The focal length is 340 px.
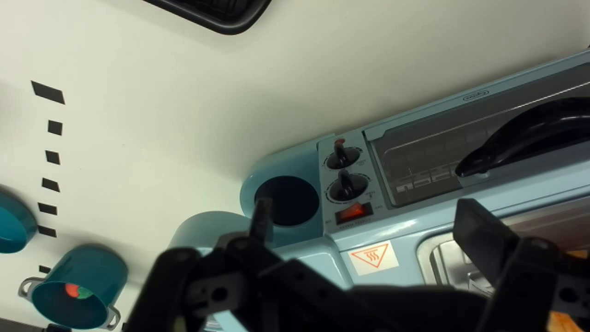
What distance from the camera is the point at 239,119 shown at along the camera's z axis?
433mm

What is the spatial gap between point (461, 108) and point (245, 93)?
0.805 feet

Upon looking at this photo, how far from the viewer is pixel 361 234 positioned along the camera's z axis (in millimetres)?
261

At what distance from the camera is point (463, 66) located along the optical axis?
0.389m

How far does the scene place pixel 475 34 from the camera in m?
0.372

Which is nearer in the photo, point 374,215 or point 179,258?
point 179,258

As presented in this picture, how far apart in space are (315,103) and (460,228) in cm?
28.9

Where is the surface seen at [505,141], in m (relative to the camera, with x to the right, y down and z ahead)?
(0.153, -0.019, 0.248)

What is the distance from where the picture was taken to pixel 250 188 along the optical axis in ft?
1.405

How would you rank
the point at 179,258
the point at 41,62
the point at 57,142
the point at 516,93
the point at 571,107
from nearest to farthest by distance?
the point at 179,258 → the point at 571,107 → the point at 516,93 → the point at 41,62 → the point at 57,142

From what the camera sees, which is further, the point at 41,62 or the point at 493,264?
the point at 41,62

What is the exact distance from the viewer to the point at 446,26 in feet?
1.209

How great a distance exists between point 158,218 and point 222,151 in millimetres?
164

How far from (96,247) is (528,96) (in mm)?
634

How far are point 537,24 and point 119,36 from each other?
1.515 feet

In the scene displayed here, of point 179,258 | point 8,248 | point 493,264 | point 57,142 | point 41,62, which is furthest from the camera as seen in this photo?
point 8,248

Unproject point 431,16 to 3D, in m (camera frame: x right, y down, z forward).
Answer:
(0.145, -0.163, 0.364)

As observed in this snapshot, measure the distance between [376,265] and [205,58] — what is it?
0.964 ft

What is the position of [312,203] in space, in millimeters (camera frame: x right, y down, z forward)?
(21, 47, 444)

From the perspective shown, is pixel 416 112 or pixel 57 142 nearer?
pixel 416 112

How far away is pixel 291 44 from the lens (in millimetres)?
383

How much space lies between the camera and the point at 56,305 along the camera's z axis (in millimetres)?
530

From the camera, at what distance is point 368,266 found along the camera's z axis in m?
0.273
